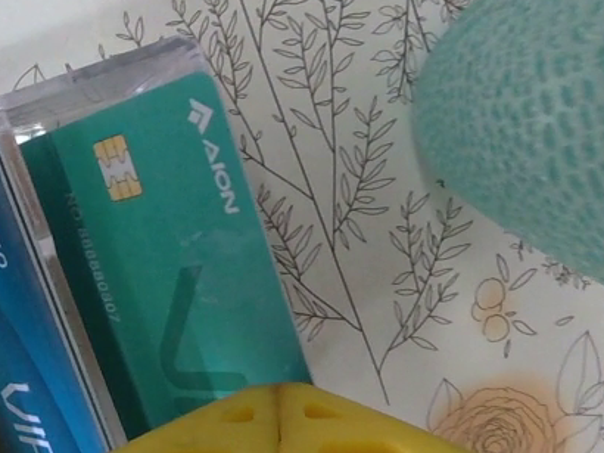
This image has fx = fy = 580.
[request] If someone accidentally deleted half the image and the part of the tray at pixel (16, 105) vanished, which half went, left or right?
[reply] left
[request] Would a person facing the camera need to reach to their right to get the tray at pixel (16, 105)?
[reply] yes
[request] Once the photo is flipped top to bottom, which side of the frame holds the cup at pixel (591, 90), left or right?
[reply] right
